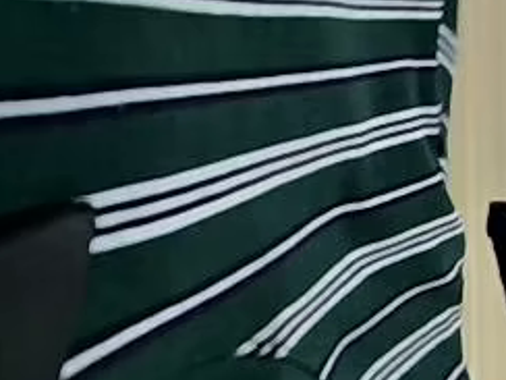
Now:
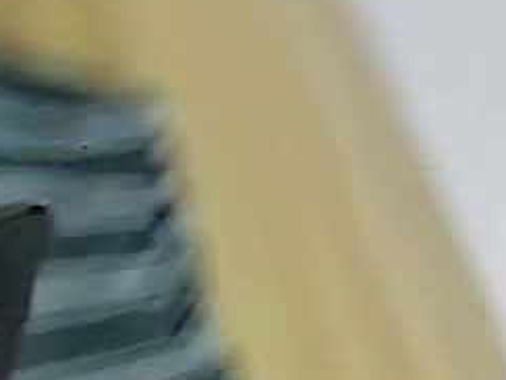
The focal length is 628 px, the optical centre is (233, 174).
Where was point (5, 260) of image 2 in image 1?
on the gripper
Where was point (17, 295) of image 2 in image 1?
on the gripper
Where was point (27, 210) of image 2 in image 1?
on the gripper
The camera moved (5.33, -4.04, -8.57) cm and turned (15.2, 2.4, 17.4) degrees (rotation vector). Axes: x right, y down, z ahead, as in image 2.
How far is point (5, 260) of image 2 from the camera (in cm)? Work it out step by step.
Match in image 1: it moves with the camera, so can't triangulate
Estimated depth ≈ 8.3 cm
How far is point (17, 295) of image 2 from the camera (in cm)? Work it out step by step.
Match in image 1: it moves with the camera, so can't triangulate
Estimated depth ≈ 8.9 cm
